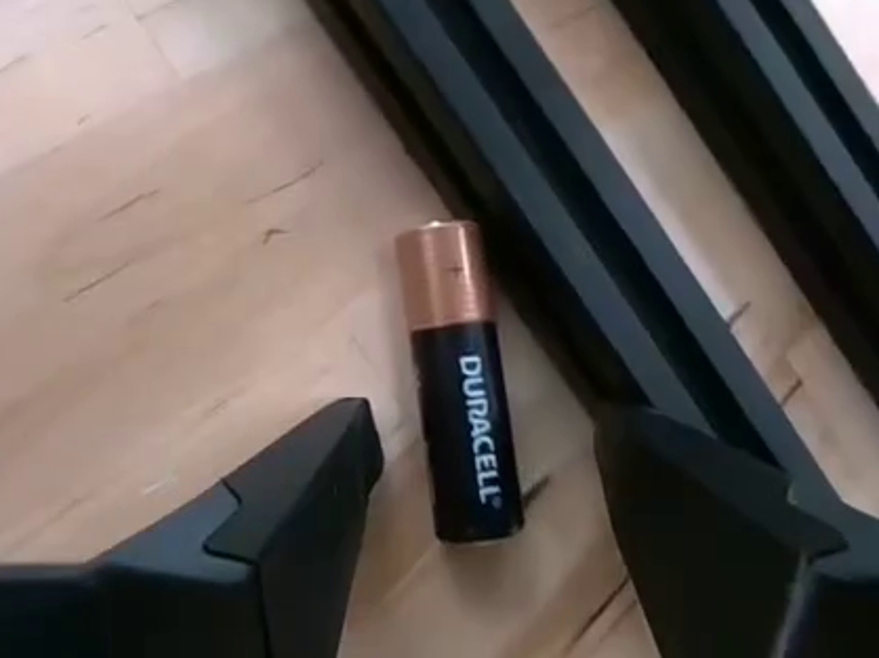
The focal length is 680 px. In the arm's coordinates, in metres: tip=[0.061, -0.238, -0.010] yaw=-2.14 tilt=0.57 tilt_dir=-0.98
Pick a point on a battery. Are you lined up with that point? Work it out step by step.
Battery: pixel (459, 410)
Where the gripper would land: (494, 419)
Gap right in the picture ≈ -0.008 m
Gap up in the picture ≈ 0.002 m
Picture right, in the arm's axes = (cos(yaw), sin(yaw)) = (cos(-2.14), sin(-2.14)) = (-0.539, -0.842)
Picture up, in the arm's axes = (-sin(yaw), cos(yaw)) = (0.842, -0.539)
Move = gap right × picture right + gap up × picture up = -0.008 × (-0.539, -0.842) + 0.002 × (0.842, -0.539) = (0.006, 0.006) m
Target = tip + move = (0.061, -0.238) + (0.006, 0.006) = (0.067, -0.232) m
Distance to move = √(0.006² + 0.006²) = 0.008 m
Lined up (within 0.02 m)? 0.008 < 0.02, so yes
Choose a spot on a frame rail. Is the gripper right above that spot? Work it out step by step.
Frame rail: pixel (585, 242)
Where the gripper would land: (494, 419)
Gap right in the picture ≈ 0.012 m
Gap up in the picture ≈ 0.028 m
Picture right, in the arm's axes = (cos(yaw), sin(yaw)) = (cos(-2.14), sin(-2.14)) = (-0.539, -0.842)
Picture up, in the arm's axes = (-sin(yaw), cos(yaw)) = (0.842, -0.539)
Move = gap right × picture right + gap up × picture up = 0.012 × (-0.539, -0.842) + 0.028 × (0.842, -0.539) = (0.017, -0.025) m
Target = tip + move = (0.061, -0.238) + (0.017, -0.025) = (0.078, -0.263) m
Distance to move = √(0.017² + (-0.025)²) = 0.030 m
Lined up (within 0.02 m)? 0.030 ≥ 0.02, so no
